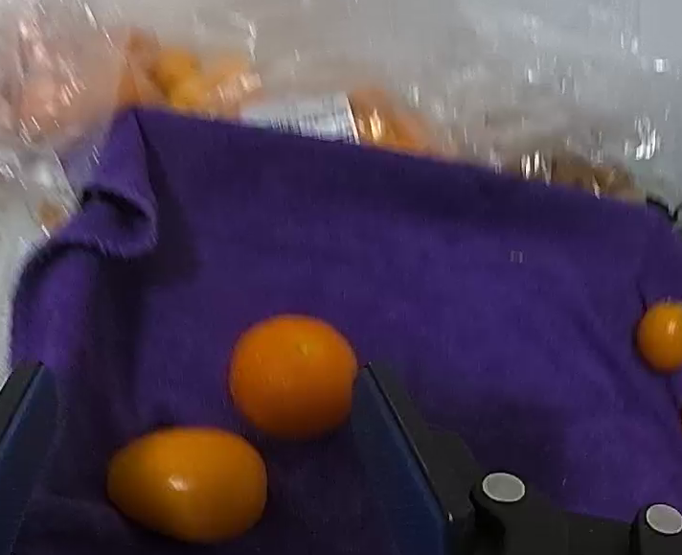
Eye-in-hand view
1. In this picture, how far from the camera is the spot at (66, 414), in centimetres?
13.0 cm
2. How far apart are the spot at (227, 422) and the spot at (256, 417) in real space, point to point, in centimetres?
1.3 cm
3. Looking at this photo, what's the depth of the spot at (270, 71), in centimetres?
26.8 cm
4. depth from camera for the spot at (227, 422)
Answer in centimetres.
17.9 cm
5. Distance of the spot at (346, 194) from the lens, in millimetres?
274 mm
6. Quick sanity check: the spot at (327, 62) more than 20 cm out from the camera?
Yes
